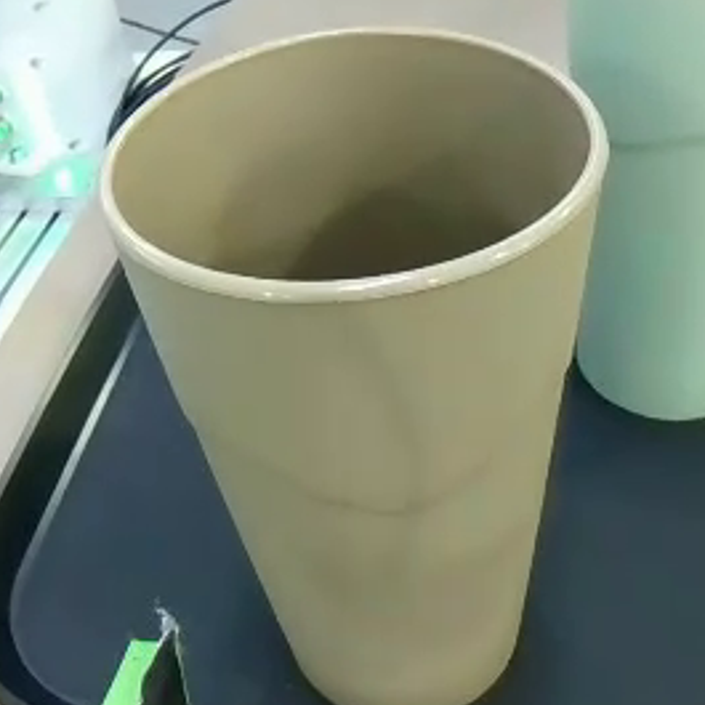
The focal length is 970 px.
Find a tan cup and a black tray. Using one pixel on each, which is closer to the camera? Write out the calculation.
Tan cup: at (349, 214), depth ≈ 21.5 cm
Black tray: at (685, 533), depth ≈ 28.9 cm
Depths: 21.5 < 28.9
Closer to the camera: tan cup
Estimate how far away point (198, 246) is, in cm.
19.2
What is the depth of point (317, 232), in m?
0.216
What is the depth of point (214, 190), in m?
0.192
